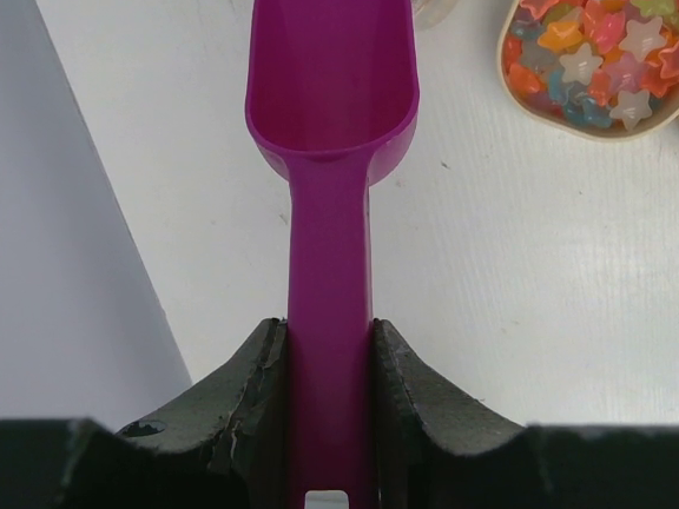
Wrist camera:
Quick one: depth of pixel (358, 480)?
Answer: roughly 0.109 m
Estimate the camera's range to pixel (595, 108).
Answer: roughly 0.283 m
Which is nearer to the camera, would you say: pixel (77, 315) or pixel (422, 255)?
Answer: pixel (422, 255)
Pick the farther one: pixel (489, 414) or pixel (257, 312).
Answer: pixel (257, 312)
